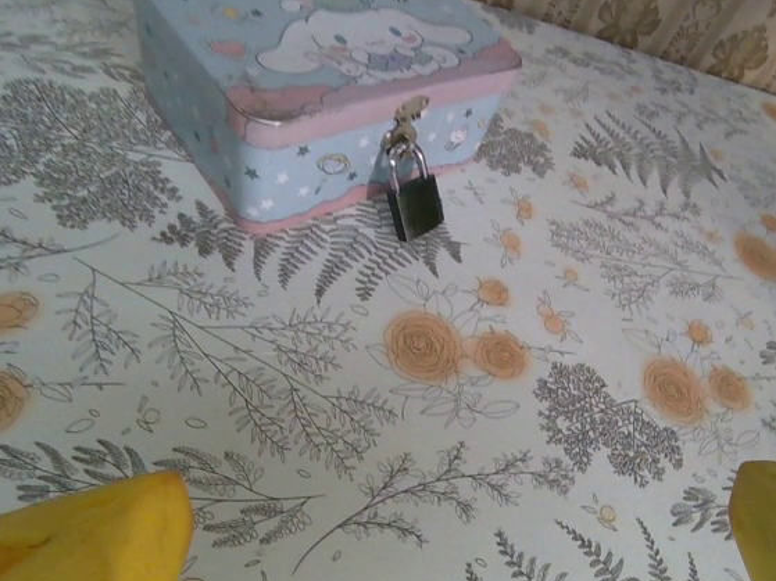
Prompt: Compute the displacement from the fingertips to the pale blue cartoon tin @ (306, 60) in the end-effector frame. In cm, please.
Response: Left 6.9 cm, then up 6.2 cm, then forward 20.2 cm.

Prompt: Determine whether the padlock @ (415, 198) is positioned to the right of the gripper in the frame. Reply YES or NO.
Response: NO.

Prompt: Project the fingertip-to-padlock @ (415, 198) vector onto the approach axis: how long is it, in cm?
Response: 22.1 cm.

